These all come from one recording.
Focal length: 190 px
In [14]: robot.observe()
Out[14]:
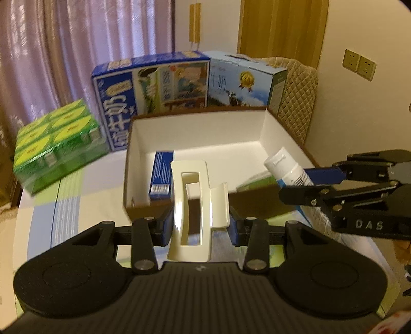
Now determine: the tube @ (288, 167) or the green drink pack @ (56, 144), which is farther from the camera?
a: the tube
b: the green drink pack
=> b: the green drink pack
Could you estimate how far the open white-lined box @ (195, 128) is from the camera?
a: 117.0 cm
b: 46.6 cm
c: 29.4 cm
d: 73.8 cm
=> b: 46.6 cm
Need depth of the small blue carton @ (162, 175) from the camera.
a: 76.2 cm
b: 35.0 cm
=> b: 35.0 cm
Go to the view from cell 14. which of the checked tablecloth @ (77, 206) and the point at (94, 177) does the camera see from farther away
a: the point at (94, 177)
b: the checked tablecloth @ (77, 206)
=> a: the point at (94, 177)
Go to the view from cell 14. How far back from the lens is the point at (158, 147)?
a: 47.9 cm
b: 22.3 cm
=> a: 47.9 cm
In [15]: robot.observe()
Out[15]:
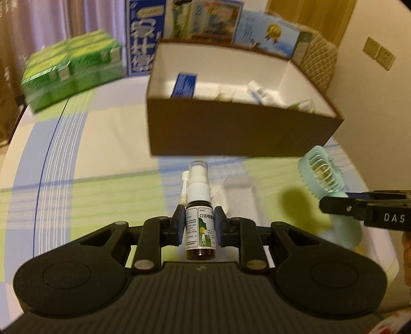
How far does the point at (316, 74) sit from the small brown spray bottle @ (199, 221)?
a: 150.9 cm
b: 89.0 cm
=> b: 89.0 cm
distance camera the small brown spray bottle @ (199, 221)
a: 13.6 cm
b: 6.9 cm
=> a: 13.6 cm
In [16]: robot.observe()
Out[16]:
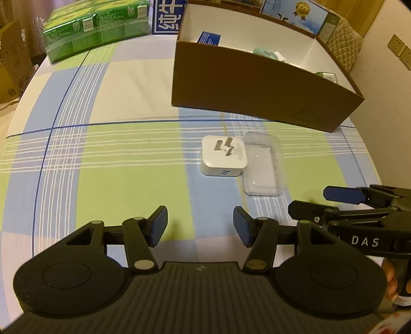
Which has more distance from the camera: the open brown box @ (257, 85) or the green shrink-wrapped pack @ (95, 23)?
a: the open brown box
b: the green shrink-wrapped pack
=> b: the green shrink-wrapped pack
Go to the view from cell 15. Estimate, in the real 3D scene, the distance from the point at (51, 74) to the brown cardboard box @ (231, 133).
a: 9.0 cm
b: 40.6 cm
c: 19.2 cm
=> b: 40.6 cm
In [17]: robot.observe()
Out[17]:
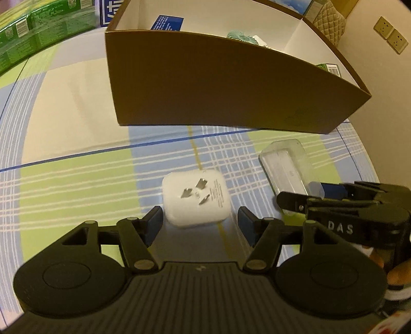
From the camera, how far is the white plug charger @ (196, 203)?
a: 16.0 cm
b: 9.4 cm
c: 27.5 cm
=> a: 16.0 cm
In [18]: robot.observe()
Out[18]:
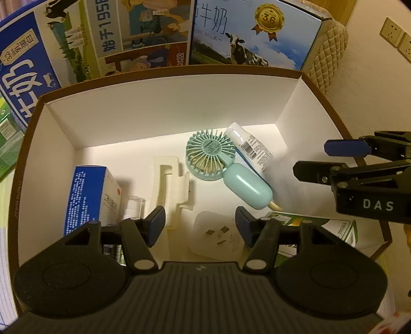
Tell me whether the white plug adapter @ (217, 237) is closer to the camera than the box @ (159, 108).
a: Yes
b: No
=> a: Yes
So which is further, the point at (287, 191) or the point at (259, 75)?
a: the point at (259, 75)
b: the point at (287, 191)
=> b: the point at (287, 191)
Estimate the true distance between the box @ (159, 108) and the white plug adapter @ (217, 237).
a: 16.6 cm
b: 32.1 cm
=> a: 16.6 cm
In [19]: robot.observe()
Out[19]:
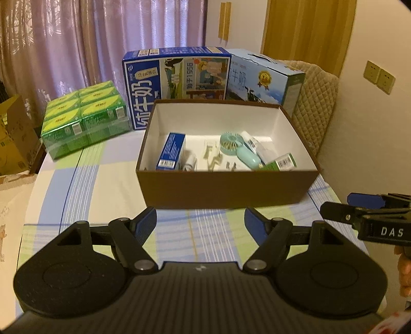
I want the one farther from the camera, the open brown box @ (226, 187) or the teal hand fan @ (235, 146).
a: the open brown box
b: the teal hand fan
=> b: the teal hand fan
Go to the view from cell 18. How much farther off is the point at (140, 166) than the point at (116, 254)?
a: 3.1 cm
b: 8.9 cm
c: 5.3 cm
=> b: 8.9 cm
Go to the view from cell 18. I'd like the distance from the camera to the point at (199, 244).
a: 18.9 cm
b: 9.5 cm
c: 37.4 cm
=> a: 18.9 cm
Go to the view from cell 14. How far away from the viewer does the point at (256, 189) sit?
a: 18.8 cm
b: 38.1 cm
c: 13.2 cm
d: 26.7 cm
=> d: 26.7 cm
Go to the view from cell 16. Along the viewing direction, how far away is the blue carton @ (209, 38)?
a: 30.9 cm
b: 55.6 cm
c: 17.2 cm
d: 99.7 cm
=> a: 30.9 cm
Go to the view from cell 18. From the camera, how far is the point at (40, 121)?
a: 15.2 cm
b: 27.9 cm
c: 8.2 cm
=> a: 15.2 cm
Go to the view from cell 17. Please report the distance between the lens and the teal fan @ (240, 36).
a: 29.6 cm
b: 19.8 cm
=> a: 29.6 cm
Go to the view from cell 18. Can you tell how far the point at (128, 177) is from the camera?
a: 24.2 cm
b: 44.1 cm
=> a: 24.2 cm
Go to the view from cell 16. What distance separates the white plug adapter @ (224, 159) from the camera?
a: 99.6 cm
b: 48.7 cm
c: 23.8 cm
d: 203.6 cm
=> c: 23.8 cm
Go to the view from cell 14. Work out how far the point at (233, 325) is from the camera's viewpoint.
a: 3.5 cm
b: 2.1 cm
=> a: 3.5 cm
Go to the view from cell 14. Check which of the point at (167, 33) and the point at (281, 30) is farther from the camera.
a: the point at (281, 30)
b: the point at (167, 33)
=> b: the point at (167, 33)
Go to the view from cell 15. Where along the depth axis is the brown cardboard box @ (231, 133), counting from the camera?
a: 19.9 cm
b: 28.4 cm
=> b: 28.4 cm
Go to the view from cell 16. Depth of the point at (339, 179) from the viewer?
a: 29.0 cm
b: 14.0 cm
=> a: 29.0 cm
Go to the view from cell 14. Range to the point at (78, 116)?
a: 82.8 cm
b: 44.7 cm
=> b: 44.7 cm
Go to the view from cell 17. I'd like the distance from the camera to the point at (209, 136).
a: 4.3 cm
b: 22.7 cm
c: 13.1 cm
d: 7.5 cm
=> b: 22.7 cm
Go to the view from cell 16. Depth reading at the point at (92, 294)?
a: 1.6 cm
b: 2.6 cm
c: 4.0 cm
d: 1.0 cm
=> c: 4.0 cm
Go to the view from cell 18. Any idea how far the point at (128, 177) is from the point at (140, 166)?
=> 2.2 cm
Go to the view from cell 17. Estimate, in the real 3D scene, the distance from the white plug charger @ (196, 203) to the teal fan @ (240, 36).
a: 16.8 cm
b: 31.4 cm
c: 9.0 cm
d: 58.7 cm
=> b: 31.4 cm
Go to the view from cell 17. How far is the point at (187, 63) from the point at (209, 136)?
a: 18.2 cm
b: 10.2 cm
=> b: 10.2 cm
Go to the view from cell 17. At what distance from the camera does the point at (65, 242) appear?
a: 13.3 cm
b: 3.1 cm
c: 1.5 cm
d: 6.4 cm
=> d: 6.4 cm
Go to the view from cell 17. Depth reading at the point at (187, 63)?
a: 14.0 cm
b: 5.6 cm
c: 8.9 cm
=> a: 14.0 cm
